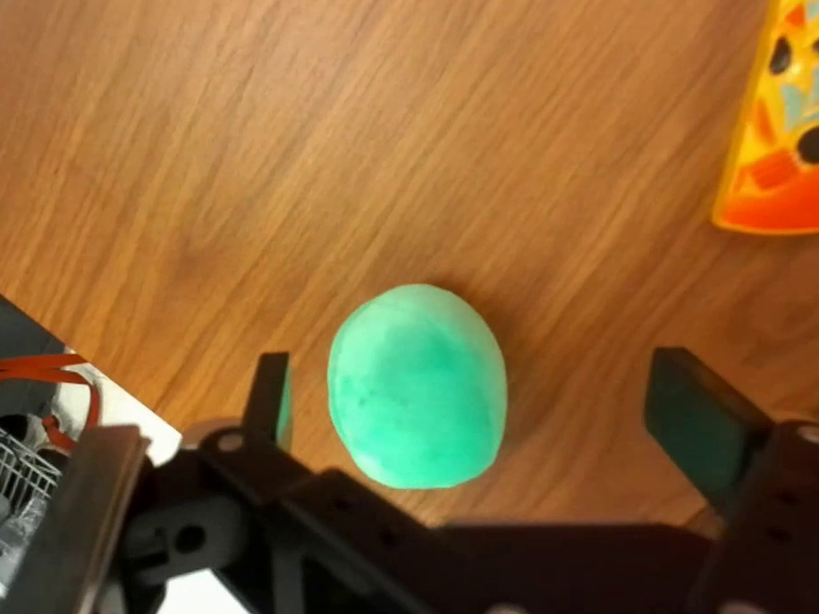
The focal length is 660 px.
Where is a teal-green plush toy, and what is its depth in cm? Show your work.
Location: (416, 367)
Opposite edges: (417, 284), (417, 488)
Span in the image = 488 - 284 = 204 px
Actual span ≈ 7.0 cm
Distance from the camera = focal length × actual span / span in the image = 660 × 7.0 / 204 = 22.6 cm
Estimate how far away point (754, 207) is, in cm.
20.1
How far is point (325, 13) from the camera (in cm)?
23.7
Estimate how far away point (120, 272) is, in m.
0.29
